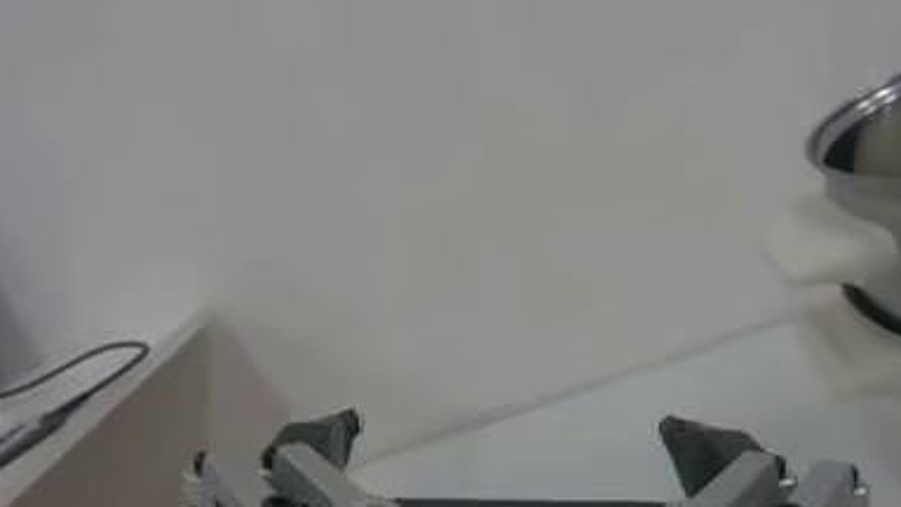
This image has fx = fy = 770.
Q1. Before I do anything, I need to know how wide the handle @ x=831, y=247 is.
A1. It measures about 5.6cm.

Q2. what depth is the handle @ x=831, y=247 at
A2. Around 33.2cm.

